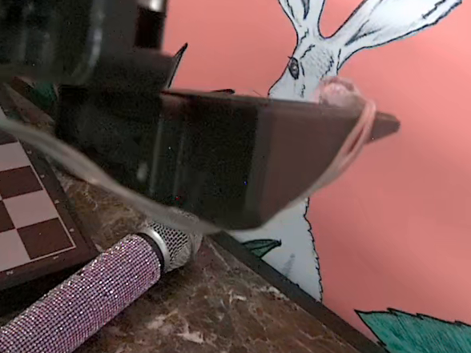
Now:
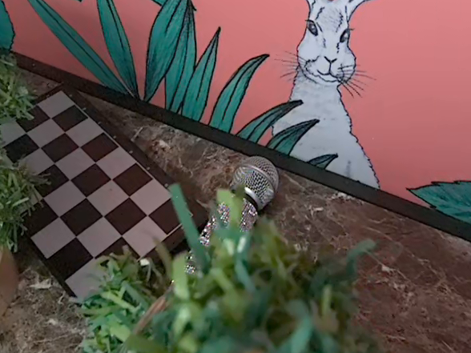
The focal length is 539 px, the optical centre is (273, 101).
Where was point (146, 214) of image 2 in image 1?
[15, 227]
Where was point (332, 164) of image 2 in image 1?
[270, 253]
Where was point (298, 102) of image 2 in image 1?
hidden
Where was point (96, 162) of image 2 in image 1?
out of view
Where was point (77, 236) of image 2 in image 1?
out of view
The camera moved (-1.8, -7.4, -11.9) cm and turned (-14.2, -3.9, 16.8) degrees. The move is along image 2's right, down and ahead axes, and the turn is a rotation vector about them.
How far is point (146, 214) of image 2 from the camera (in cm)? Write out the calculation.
Match in image 1: (15, 227)
Lens distortion: small, but non-square pixels can throw off triangulation
Depth ≈ 55.3 cm
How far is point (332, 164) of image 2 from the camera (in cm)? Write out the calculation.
Match in image 1: (270, 253)
Lens distortion: small, but non-square pixels can throw off triangulation
Depth ≈ 65.9 cm
